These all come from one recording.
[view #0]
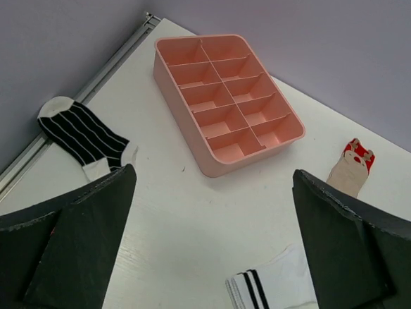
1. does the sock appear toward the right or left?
left
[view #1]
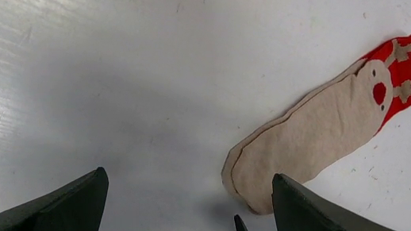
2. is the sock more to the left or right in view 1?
right
